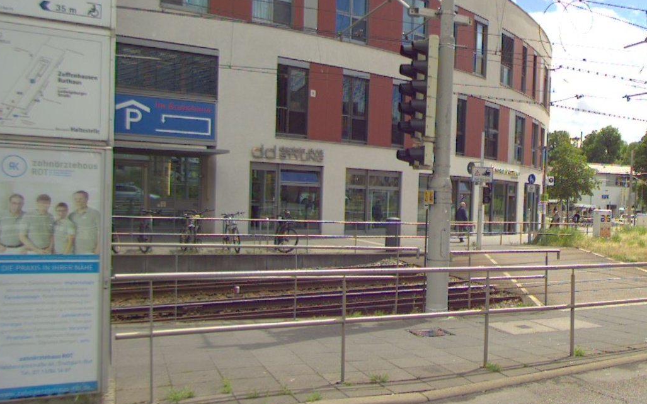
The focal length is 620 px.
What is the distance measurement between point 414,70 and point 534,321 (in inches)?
151

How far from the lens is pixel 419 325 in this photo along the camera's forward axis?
8.22m

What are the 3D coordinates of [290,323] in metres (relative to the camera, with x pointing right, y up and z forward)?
(-0.40, -1.50, 8.12)

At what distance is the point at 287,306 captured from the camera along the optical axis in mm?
10553

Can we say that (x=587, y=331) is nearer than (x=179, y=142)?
Yes

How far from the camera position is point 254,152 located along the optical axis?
956 inches

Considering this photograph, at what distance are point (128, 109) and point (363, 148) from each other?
9.03 meters

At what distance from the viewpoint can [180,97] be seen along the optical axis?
23.3 meters

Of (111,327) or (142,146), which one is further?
(142,146)

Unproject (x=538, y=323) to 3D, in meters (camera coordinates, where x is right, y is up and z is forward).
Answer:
(2.92, -1.59, 8.06)

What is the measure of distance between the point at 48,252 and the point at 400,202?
23.7 metres

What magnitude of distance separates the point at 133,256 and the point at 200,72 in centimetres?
924

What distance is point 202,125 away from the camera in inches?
928

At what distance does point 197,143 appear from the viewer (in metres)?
22.1

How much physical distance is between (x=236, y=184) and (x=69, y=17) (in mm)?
19509

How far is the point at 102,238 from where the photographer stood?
4.64 m

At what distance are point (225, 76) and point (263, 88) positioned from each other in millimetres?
1433

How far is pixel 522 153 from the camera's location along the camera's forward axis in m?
35.9

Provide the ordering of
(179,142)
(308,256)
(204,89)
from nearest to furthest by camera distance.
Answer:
(308,256) → (179,142) → (204,89)

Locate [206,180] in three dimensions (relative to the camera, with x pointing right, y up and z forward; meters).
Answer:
(-4.17, 0.73, 24.09)

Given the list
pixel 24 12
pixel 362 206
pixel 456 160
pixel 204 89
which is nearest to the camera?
pixel 24 12

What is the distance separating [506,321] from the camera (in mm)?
8143

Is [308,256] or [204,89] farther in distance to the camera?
[204,89]
